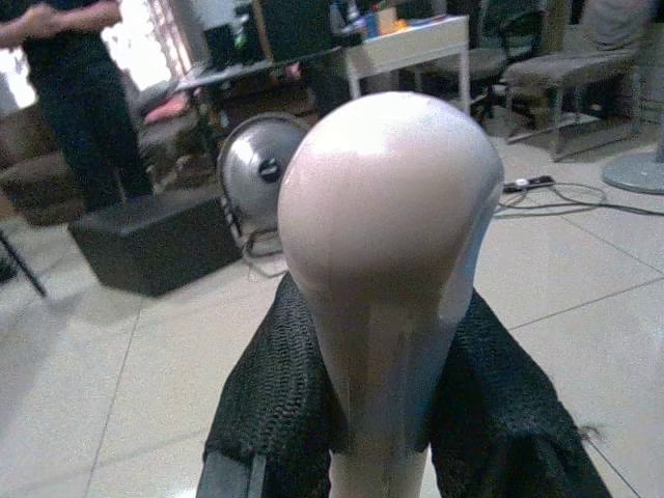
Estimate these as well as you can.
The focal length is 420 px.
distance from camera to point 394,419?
Estimated at 65 millimetres.
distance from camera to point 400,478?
Estimated at 82 millimetres.
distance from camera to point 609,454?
Estimated at 779 millimetres.
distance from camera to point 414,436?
Estimated at 71 millimetres.
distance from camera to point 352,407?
Estimated at 64 millimetres.
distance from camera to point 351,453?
Estimated at 74 millimetres.
